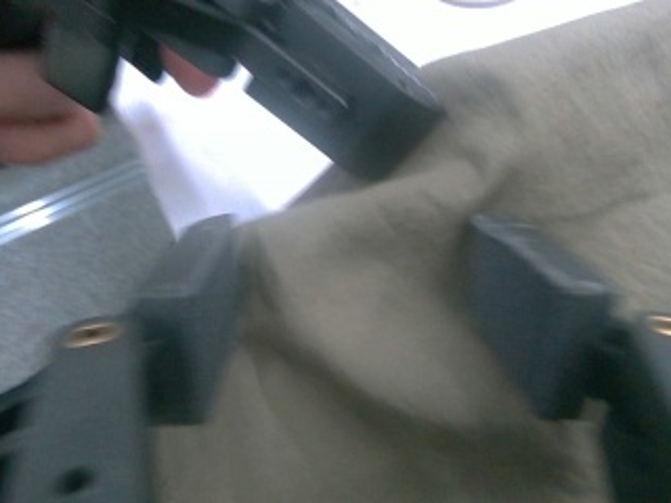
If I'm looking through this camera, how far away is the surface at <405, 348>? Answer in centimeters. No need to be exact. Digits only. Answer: 10
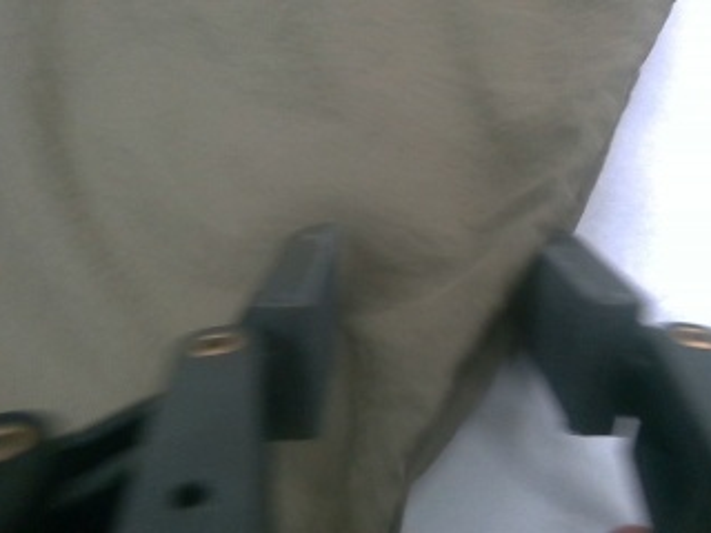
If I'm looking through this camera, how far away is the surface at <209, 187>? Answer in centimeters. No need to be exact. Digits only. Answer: 14
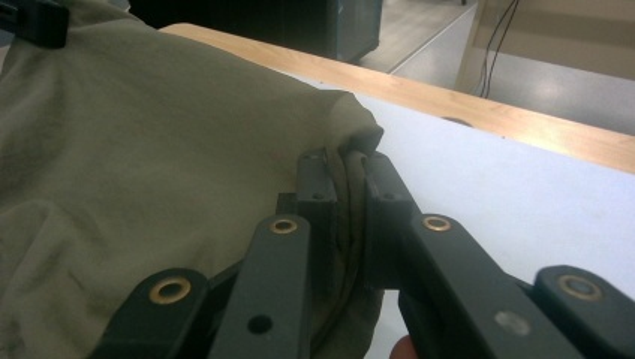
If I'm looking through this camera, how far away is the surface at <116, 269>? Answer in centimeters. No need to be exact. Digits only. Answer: 12
